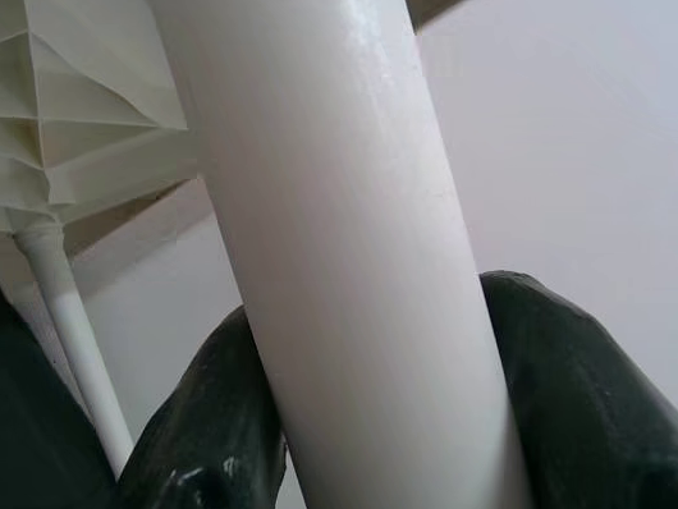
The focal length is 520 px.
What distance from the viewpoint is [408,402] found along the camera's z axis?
0.064 meters

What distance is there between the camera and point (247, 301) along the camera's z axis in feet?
0.237

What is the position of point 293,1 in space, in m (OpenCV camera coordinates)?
(-0.005, -0.030, 0.061)

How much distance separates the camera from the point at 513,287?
0.263 ft

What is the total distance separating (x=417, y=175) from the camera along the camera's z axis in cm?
6.6

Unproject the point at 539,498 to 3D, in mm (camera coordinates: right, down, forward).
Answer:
(26, 31, 67)

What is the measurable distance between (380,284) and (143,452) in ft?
0.112

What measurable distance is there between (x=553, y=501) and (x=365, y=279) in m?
0.035

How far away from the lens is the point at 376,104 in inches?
2.50

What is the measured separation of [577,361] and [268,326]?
40 mm

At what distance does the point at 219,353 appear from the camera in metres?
0.072

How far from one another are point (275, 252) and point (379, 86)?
24mm

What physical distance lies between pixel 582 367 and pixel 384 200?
3.2 cm

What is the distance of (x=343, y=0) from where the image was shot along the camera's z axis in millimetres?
63

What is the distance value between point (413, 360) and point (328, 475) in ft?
0.063

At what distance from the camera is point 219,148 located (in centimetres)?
6.7

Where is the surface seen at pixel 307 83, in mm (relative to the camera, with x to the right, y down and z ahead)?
(-4, -20, 62)

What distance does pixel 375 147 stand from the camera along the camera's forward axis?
0.063 metres
